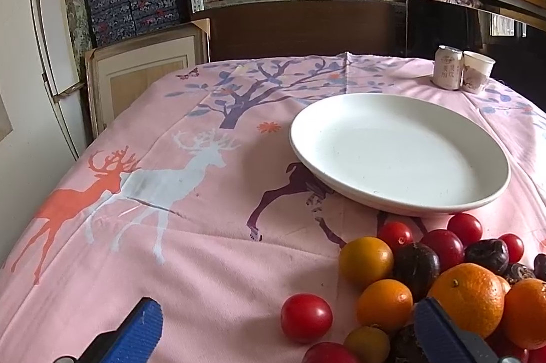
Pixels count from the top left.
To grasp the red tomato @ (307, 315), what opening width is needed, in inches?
1.2 in or so.
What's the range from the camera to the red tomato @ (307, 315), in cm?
Close to 17.7 cm.
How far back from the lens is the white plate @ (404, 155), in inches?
It's about 13.5 in away.
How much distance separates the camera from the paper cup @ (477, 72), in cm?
Roughly 50.9 cm.
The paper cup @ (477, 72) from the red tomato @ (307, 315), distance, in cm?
It's about 62.6 cm.
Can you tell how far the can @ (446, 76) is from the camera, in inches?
I'd say 21.4 in.
